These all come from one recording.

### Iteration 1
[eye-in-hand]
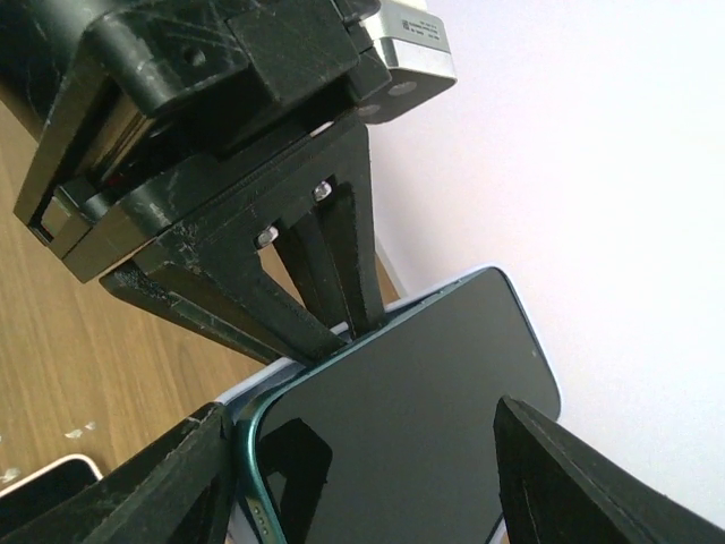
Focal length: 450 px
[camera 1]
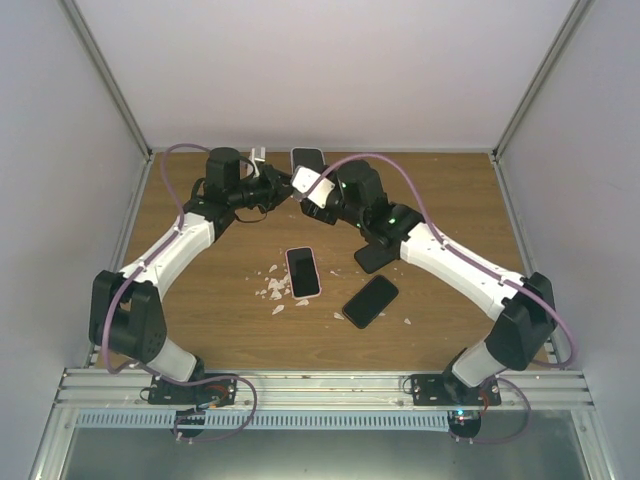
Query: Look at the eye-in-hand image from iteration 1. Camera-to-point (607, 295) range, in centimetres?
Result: 43.6 cm.

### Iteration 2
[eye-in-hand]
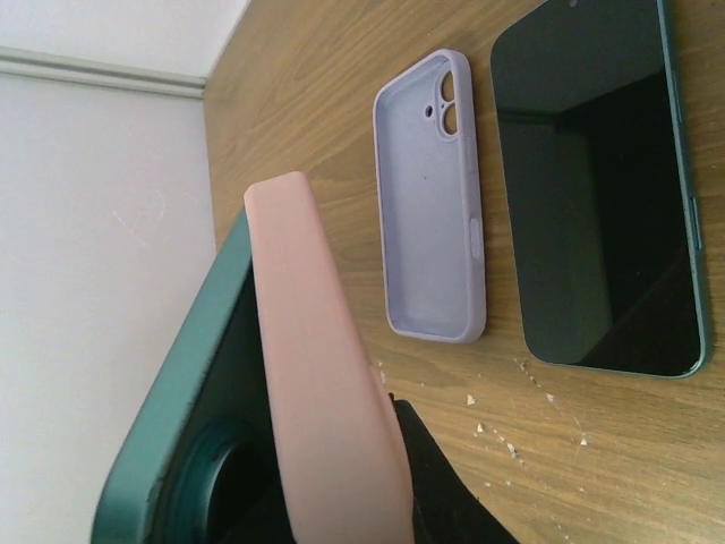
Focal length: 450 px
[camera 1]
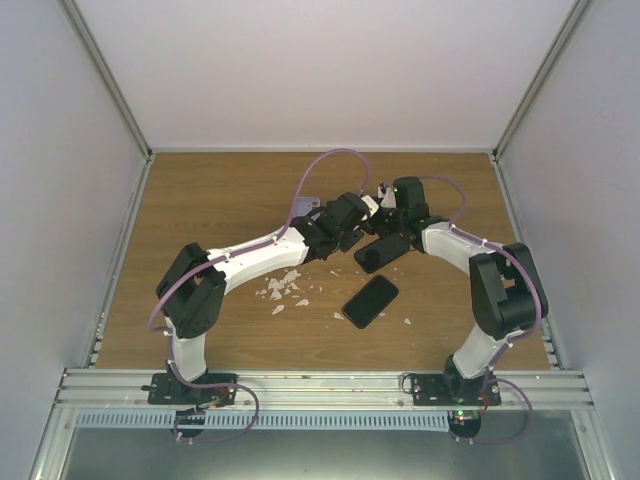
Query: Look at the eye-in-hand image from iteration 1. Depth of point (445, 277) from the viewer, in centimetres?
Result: 56.8 cm.
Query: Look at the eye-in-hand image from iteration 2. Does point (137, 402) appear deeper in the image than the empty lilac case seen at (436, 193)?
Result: Yep.
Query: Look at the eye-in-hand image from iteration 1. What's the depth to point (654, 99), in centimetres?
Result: 38.6 cm.
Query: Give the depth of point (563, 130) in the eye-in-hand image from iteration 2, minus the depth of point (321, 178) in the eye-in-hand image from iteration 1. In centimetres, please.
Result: 6.3 cm.
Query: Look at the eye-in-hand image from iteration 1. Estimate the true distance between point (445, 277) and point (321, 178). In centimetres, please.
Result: 47.3 cm.
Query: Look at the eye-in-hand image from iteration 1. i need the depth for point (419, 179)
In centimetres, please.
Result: 57.3 cm.
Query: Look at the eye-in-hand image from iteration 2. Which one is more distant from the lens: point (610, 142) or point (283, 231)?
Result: Point (610, 142).
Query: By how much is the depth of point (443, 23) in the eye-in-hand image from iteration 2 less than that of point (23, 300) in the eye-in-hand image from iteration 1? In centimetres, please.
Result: 9.3 cm.
